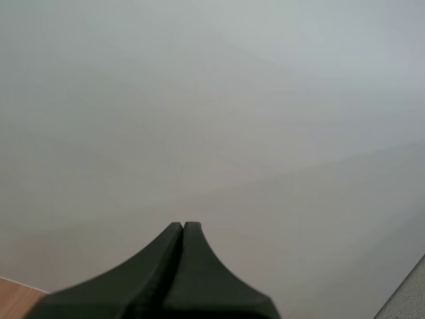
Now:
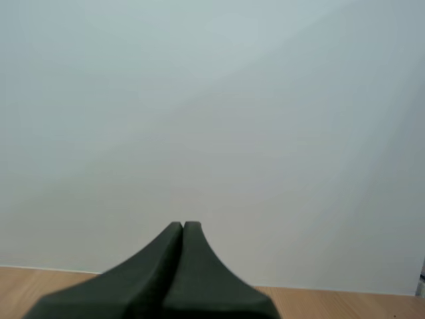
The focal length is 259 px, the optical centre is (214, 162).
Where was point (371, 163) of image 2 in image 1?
[322, 286]
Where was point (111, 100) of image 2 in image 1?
[111, 187]
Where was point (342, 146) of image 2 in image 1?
[300, 269]
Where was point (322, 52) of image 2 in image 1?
[307, 196]
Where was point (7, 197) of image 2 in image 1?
[10, 232]
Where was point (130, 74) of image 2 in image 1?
[132, 171]
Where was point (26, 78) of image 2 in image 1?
[42, 152]
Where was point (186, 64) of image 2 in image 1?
[183, 176]
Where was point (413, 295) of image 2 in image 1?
out of view
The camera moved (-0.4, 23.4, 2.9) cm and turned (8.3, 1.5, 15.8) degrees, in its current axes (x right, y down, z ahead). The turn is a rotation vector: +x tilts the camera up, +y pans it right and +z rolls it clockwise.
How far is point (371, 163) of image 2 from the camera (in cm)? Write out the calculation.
Match in image 1: (322, 286)
Lens distortion: small
Corrected for the turn = (322, 286) rotated by (-8.3, -1.5, -15.8) degrees = (359, 297)
Shift in y = 297 - 163 = 134 px
Pixels from centre = 297 - 162 = 135 px
Depth = (focal length × move down - pixels from centre × move ahead) / shift = (259 × 23.4 - 135 × 2.9) / 134 = (6060.6 - 391.5) / 134 = 5669.1 / 134 = 42.3 cm
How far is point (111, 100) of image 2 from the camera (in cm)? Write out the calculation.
Match in image 1: (111, 187)
Lens distortion: small
Corrected for the turn = (111, 187) rotated by (-8.3, -1.5, -15.8) degrees = (116, 255)
Shift in y = 255 - 100 = 155 px
Pixels from centre = 255 - 162 = 93 px
Depth = (focal length × move down - pixels from centre × move ahead) / shift = (259 × 23.4 - 93 × 2.9) / 155 = (6060.6 - 269.7) / 155 = 5790.9 / 155 = 37.4 cm
